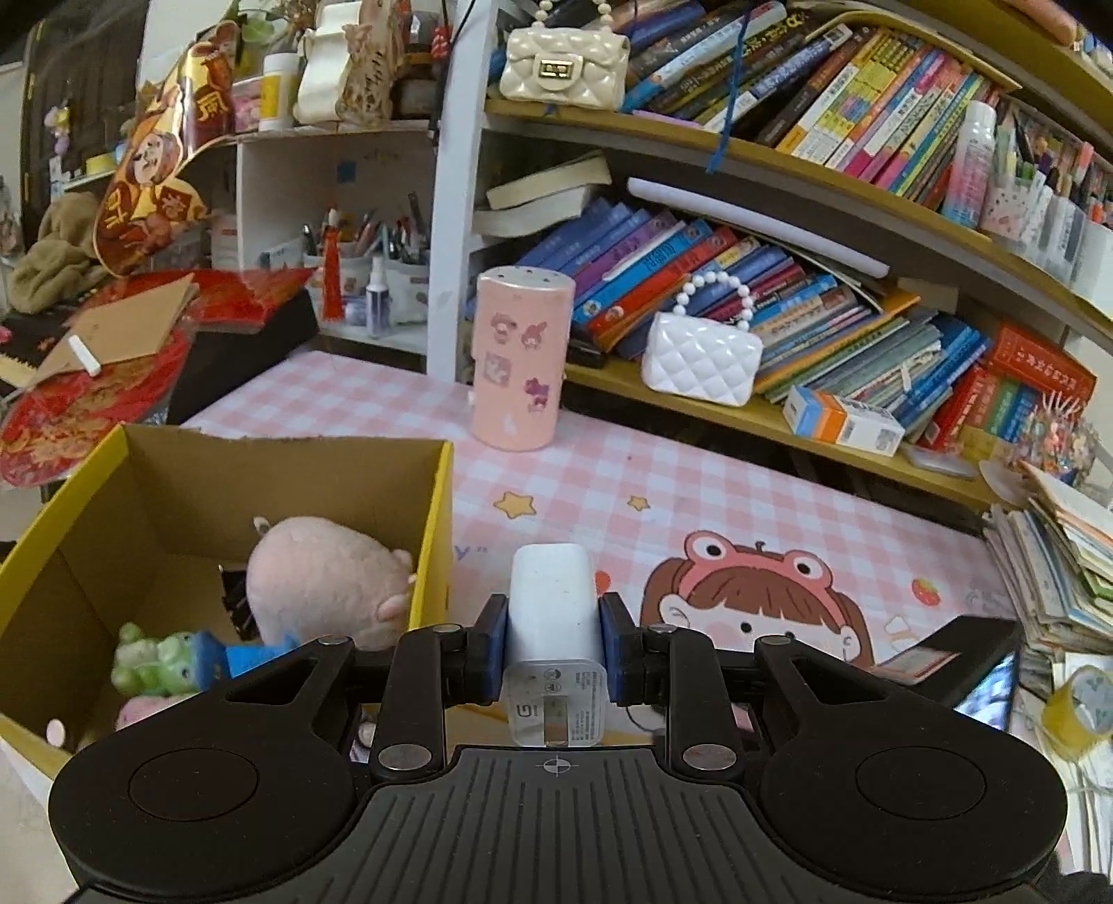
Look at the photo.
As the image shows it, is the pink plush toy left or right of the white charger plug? Left.
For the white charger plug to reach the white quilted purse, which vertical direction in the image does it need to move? Up.
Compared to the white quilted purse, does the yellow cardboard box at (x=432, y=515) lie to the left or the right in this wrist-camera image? Left.
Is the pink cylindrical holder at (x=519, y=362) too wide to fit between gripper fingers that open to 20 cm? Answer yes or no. No.
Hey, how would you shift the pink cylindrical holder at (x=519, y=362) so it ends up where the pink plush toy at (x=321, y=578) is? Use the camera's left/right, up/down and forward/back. 9.2 cm left, then 15.5 cm down, then 19.2 cm back.
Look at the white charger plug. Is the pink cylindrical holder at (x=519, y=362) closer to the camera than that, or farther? Farther.
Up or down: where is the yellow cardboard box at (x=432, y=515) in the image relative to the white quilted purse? Down.
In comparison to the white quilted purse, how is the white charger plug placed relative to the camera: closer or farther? Closer.
